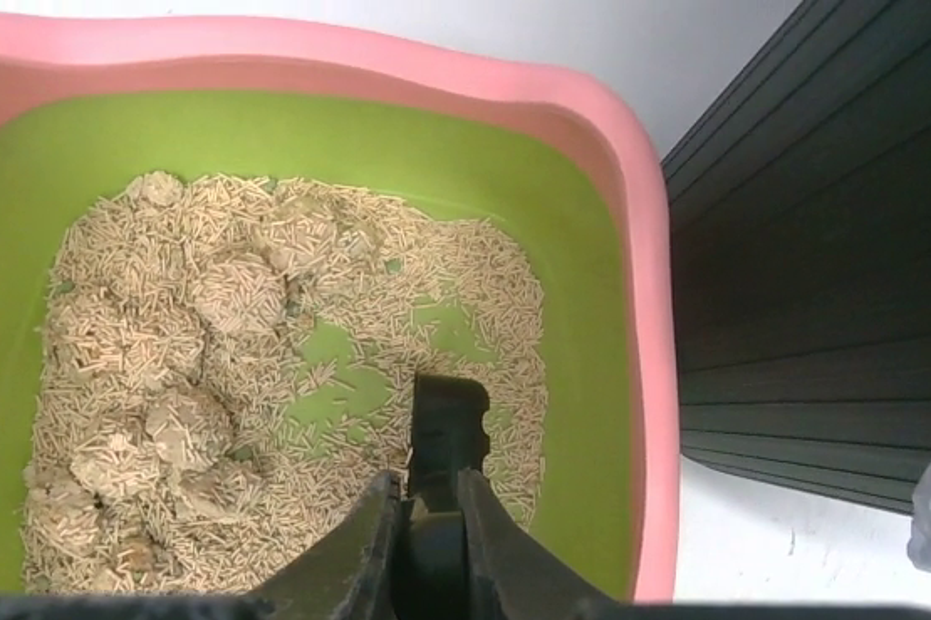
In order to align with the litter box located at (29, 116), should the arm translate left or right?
Left
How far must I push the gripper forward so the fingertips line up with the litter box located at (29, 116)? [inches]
About 5.9 inches
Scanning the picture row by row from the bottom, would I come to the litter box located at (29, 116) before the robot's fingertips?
No
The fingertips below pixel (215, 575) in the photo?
No
